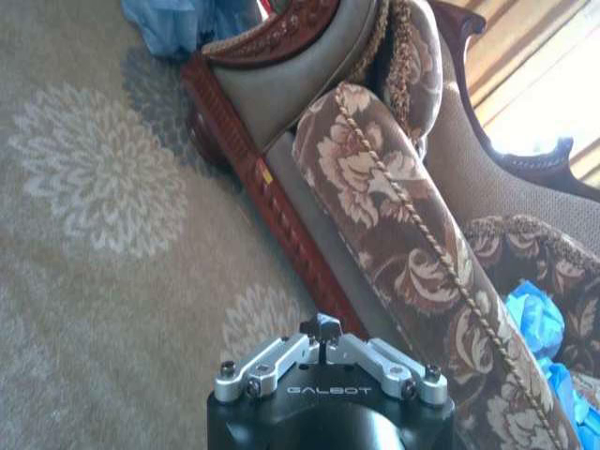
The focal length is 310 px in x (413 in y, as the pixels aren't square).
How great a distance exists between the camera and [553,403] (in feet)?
2.441

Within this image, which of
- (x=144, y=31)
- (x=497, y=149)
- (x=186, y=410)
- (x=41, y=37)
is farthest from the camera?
(x=497, y=149)

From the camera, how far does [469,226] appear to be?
4.142ft

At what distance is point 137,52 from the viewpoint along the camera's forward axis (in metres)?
0.854

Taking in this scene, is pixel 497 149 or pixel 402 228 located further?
pixel 497 149

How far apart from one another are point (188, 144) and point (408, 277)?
63.8cm

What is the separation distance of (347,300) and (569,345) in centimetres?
105.2

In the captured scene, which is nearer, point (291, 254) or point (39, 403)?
point (39, 403)

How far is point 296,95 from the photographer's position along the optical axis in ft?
2.423

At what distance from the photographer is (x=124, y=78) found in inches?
30.27

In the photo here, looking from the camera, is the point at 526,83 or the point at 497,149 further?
the point at 526,83

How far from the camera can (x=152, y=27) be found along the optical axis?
0.860 metres

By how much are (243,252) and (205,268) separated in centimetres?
14.5

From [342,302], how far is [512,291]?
0.765 metres

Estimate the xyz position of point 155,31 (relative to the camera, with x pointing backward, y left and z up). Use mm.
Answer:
(-867, 429, 420)

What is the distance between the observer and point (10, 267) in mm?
421

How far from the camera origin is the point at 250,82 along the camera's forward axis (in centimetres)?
76.9

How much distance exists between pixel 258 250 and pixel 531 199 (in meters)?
1.318

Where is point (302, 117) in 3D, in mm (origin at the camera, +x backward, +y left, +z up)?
(-711, 6, 192)

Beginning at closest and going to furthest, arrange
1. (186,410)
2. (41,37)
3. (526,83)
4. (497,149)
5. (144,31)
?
(186,410), (41,37), (144,31), (497,149), (526,83)

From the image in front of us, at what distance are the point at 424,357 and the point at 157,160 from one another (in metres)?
0.729

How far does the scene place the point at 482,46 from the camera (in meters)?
1.819

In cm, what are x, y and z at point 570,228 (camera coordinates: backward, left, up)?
(-139.4, -122.1, -0.4)
